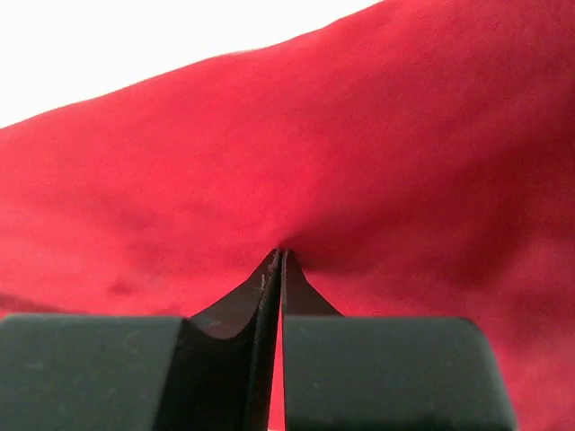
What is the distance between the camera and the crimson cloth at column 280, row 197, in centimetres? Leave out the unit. 13.8
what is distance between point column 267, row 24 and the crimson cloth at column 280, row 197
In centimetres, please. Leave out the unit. 6.0
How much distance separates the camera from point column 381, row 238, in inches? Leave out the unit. 5.3
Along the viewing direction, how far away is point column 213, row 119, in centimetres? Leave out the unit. 13.4
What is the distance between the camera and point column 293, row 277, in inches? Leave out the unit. 4.4
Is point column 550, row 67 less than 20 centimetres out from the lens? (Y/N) Y.
